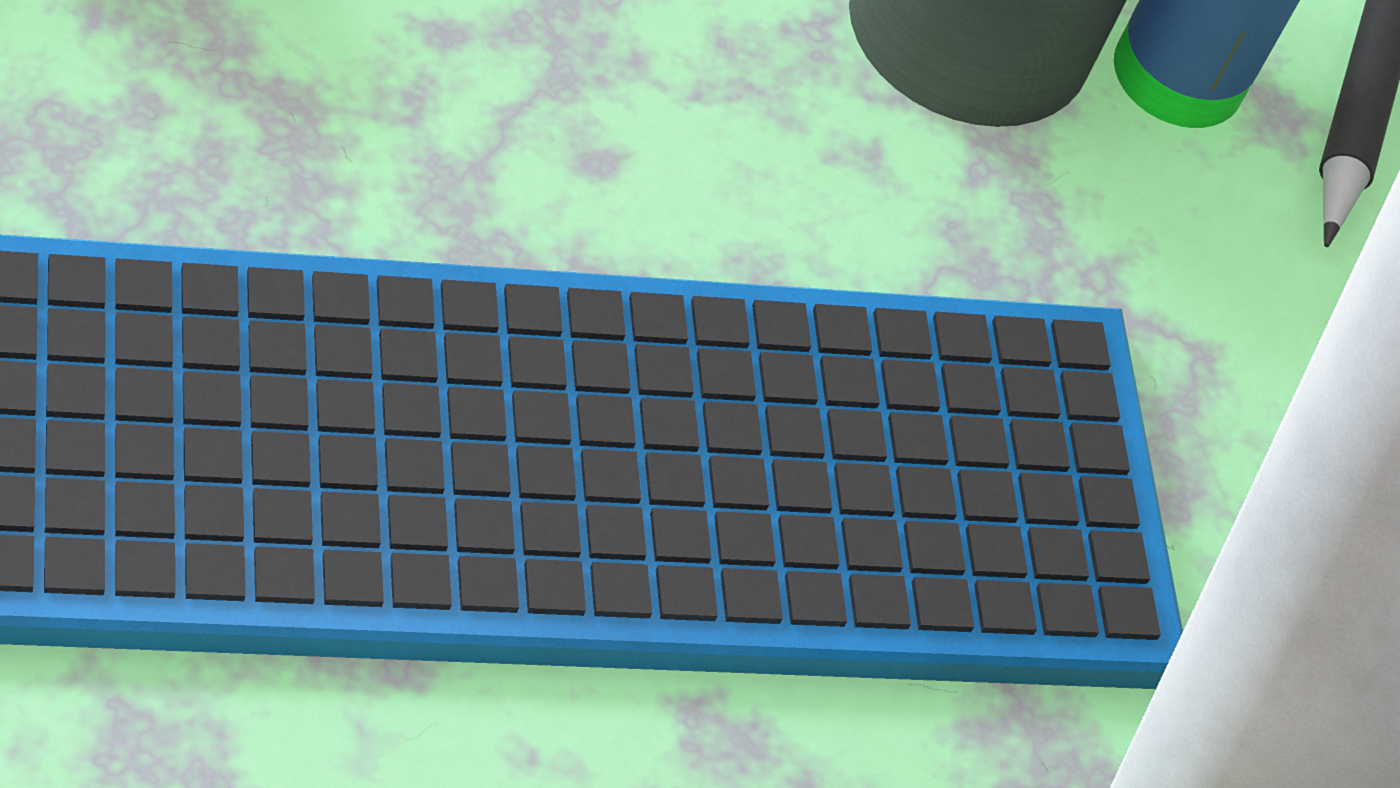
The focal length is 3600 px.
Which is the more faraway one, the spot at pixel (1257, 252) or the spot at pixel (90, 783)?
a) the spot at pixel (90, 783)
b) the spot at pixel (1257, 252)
b
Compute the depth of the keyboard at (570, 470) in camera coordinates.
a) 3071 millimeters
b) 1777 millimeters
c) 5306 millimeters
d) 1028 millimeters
d
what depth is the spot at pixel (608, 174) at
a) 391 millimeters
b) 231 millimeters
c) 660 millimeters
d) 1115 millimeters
d
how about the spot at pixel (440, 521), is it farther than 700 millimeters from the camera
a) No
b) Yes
b
